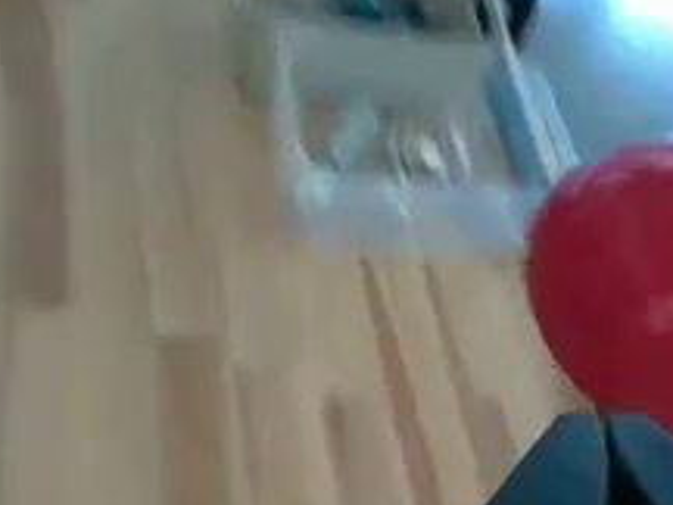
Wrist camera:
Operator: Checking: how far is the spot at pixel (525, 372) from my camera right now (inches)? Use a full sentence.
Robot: Relative to the camera, the spot at pixel (525, 372) sits at a depth of 25.7 in.
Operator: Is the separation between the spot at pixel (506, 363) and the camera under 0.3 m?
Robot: No.
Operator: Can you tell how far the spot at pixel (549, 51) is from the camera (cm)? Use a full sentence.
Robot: The distance between the lens and the spot at pixel (549, 51) is 235.4 cm.
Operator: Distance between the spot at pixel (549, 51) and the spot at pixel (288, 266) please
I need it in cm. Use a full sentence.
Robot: A straight line from the spot at pixel (549, 51) to the spot at pixel (288, 266) would be 183.5 cm long.
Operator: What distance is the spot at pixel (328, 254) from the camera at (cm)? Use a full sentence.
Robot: The range from the camera to the spot at pixel (328, 254) is 68.1 cm.
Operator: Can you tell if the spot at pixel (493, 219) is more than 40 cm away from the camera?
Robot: Yes.
